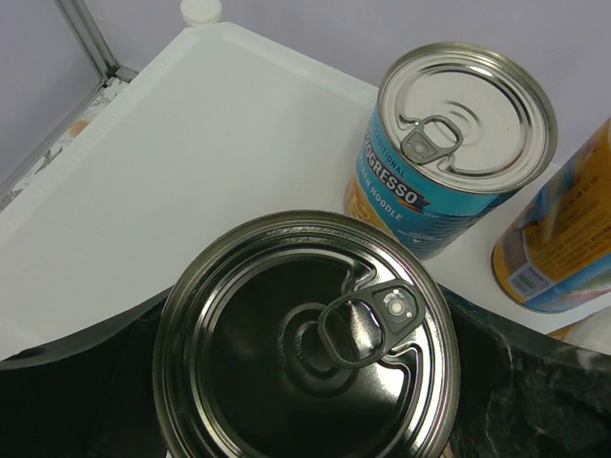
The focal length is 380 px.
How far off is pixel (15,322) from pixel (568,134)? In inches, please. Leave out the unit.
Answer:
21.3
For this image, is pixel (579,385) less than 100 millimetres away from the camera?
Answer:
yes
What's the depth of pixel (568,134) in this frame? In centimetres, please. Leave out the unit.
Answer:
42.4
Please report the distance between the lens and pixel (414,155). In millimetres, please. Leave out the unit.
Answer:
168
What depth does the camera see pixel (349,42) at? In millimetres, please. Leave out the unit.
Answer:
450
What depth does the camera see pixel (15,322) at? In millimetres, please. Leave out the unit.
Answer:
216
